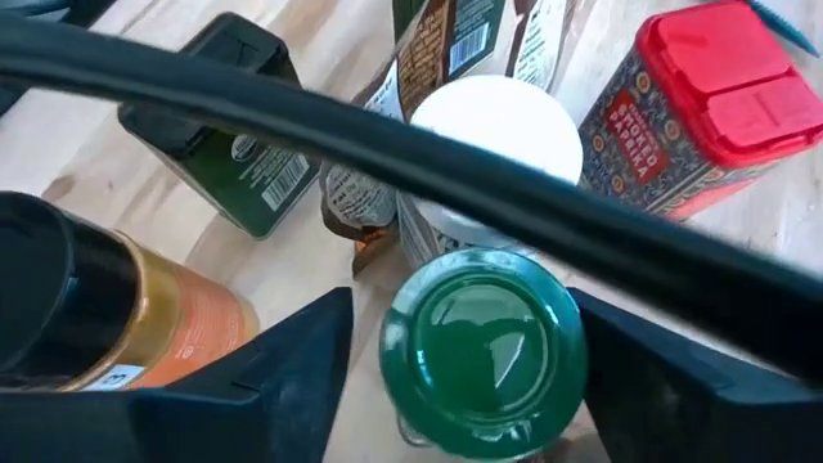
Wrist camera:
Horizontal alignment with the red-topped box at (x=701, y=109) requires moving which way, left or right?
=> For the red-topped box at (x=701, y=109), it's right.
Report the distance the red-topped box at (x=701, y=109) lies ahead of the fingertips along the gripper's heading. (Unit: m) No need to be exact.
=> 0.05 meters along the approach axis.
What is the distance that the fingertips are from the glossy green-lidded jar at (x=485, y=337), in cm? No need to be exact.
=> 2 centimeters.
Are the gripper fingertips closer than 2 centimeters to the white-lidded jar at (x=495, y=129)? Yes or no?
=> no
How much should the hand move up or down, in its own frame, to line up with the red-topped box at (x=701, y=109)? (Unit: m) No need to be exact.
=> Move 0.05 meters up.
